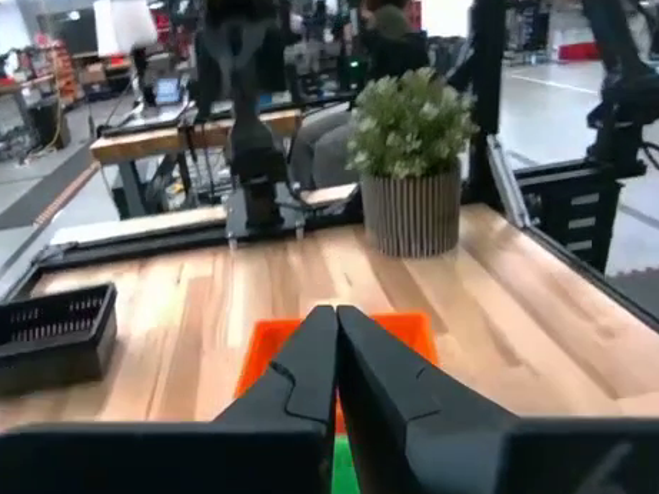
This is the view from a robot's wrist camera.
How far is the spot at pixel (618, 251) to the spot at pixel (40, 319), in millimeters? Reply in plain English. That's roughly 2381 millimetres.
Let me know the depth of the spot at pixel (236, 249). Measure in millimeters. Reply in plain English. About 721 millimetres from the camera.
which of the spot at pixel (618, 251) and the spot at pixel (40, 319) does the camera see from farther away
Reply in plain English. the spot at pixel (618, 251)
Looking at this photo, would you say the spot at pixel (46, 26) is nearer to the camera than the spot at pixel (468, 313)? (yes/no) no
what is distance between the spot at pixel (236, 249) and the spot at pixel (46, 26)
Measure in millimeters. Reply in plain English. Best guess: 4728 millimetres.
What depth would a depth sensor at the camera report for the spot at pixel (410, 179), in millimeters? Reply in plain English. I'd say 577 millimetres.
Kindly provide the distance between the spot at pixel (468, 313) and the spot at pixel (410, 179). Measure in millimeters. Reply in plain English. Just about 174 millimetres.
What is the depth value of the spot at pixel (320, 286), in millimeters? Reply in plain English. About 599 millimetres.
